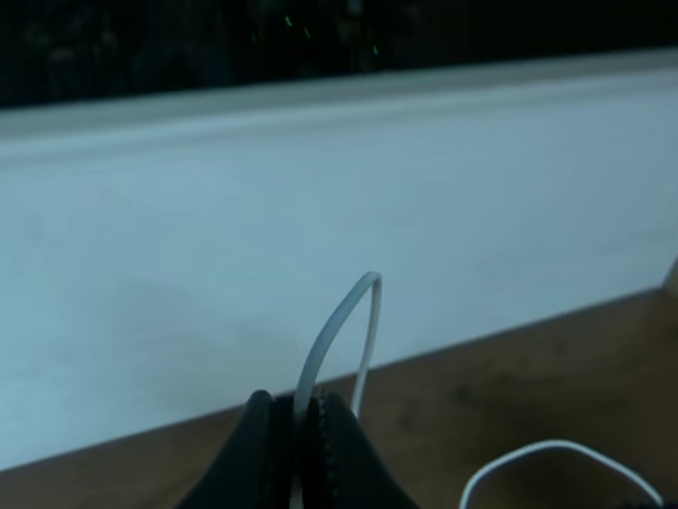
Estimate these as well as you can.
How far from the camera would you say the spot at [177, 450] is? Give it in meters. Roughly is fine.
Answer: 0.52 metres
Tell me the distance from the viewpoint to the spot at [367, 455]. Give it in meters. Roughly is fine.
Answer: 0.07 metres
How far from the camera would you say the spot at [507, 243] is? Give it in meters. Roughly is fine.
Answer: 0.61 metres
